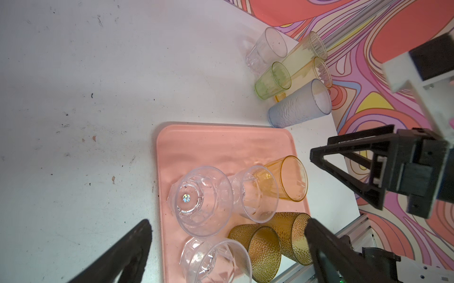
- width across the ribbed blue-grey plastic tumbler (meters): 0.069
